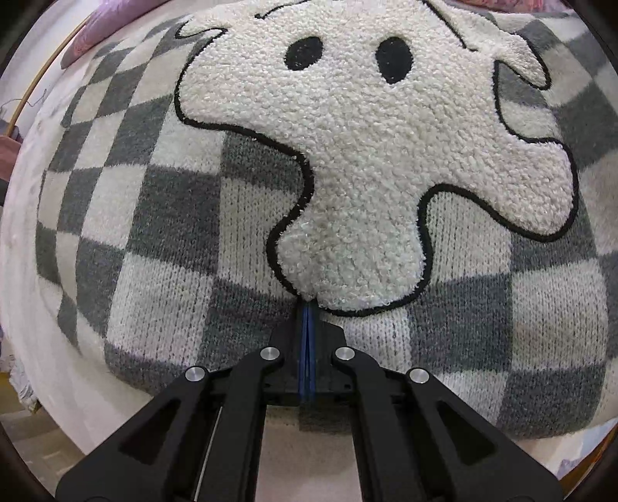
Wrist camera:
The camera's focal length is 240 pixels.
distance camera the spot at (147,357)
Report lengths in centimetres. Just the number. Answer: 10.4
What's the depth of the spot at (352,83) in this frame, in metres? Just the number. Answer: 0.100
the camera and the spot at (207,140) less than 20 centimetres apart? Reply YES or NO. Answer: YES.
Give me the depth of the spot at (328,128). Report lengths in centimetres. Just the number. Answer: 10.3
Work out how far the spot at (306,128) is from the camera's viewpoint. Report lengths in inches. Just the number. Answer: 4.1
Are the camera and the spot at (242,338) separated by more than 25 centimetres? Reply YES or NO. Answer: NO.
